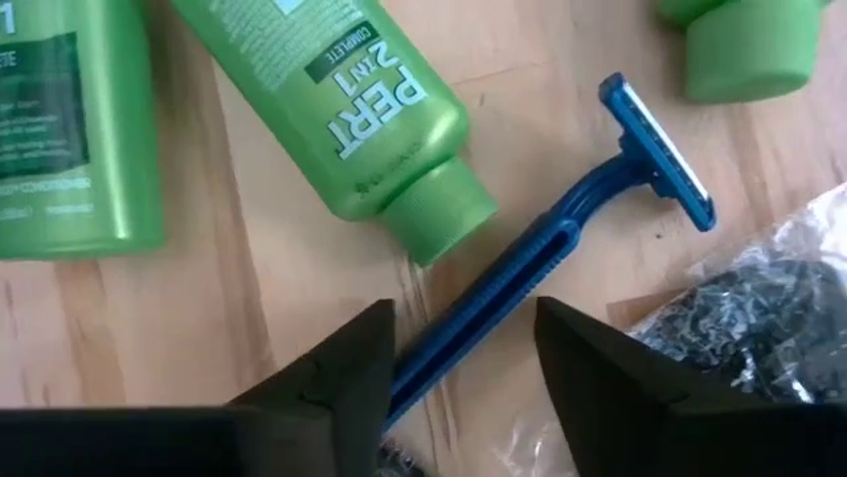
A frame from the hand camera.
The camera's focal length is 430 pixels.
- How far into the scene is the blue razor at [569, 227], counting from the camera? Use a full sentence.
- Looking through the camera, the blue razor at [569, 227] is about 3.7 in away.
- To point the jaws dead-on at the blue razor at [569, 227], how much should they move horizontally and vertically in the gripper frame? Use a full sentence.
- The sideways and vertical offset from the gripper's axis to the blue razor at [569, 227] is 0.8 in right and 1.0 in up.
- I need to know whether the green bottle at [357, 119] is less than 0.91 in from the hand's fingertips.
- no
